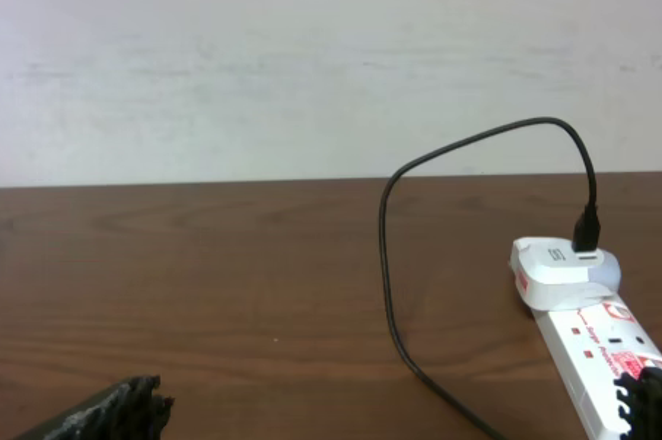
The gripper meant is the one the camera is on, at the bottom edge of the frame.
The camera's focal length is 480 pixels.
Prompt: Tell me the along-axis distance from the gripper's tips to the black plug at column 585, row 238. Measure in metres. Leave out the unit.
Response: 0.241

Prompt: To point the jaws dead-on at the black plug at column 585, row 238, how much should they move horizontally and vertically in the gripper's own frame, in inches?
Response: 5.7 to the right, then 2.6 down

